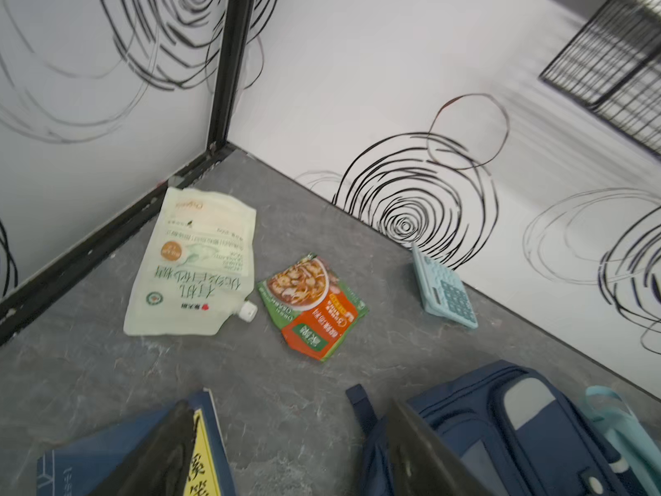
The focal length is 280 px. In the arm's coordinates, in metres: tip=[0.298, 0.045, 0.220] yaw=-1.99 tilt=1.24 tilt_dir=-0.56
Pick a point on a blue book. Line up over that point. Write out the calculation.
Blue book: pixel (72, 469)
Going straight down, the gripper lands at: (199, 479)
Offset right in the image: about -0.095 m
Offset up in the image: about 0.004 m
Image right, in the arm's axes = (cos(yaw), sin(yaw)) = (cos(-1.99), sin(-1.99)) = (-0.407, -0.913)
Image up, in the arm's axes = (-sin(yaw), cos(yaw)) = (0.913, -0.407)
Move = offset right * image right + offset up * image up = -0.095 * (-0.407, -0.913) + 0.004 * (0.913, -0.407) = (0.042, 0.085) m
Target = tip + move = (0.298, 0.045) + (0.042, 0.085) = (0.340, 0.130) m
Length of the move = sqrt(0.042^2 + 0.085^2) = 0.095 m
Lined up before the move (within 0.02 m)? 0.095 >= 0.02, so no
